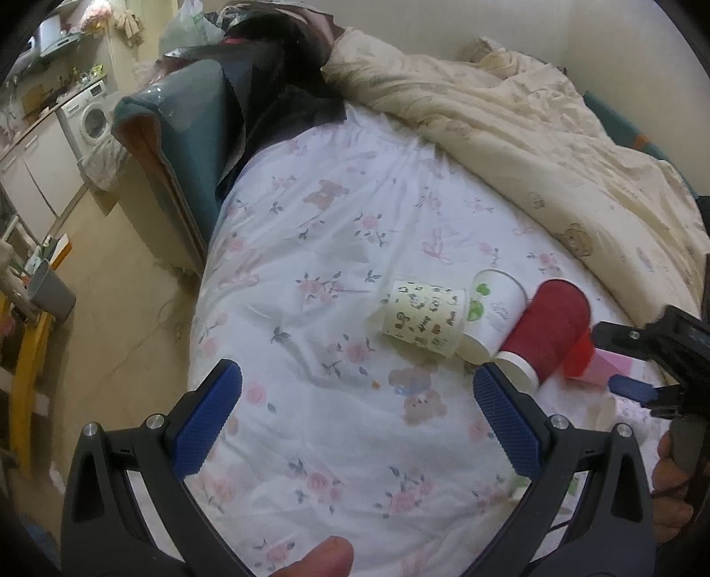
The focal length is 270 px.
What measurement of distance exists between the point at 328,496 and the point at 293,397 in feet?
0.33

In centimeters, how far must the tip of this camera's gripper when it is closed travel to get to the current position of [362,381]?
12.9

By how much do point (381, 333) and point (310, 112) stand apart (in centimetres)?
55.3

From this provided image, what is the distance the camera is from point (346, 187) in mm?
385

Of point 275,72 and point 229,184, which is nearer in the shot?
point 229,184

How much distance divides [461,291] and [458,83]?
0.89 m

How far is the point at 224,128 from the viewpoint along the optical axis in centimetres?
31.7

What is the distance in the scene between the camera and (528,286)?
32.4cm

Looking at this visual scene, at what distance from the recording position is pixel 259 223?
1.061 ft

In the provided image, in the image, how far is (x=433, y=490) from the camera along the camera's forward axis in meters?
0.19

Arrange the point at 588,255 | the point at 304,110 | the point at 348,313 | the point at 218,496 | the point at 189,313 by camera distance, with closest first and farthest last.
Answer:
1. the point at 218,496
2. the point at 348,313
3. the point at 588,255
4. the point at 304,110
5. the point at 189,313

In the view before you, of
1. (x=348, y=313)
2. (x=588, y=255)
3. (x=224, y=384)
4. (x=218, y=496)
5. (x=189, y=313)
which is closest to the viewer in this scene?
(x=224, y=384)

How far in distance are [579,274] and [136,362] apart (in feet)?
3.84

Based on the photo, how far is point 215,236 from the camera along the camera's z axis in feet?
1.08

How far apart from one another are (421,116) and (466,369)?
0.51 m

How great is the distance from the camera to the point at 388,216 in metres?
0.36

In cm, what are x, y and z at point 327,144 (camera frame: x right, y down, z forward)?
(-5.4, -26.0, 46.0)

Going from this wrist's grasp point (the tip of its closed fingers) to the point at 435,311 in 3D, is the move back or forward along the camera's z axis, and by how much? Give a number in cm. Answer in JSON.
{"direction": "forward", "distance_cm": 9.8}

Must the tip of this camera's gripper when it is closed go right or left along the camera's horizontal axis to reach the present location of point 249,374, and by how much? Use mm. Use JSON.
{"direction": "left", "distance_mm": 98}

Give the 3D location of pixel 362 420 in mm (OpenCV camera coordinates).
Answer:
(6, 123, 226)

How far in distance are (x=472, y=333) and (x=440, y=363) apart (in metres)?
0.05

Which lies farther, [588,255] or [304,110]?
[304,110]

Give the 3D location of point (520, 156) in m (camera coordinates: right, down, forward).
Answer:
(0.288, -0.226, 0.378)

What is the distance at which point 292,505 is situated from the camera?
17.3 cm

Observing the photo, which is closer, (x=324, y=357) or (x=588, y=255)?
(x=324, y=357)

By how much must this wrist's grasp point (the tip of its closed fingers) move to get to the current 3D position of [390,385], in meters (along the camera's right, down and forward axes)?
(0.033, 0.060, 0.115)

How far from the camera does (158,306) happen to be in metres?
0.78
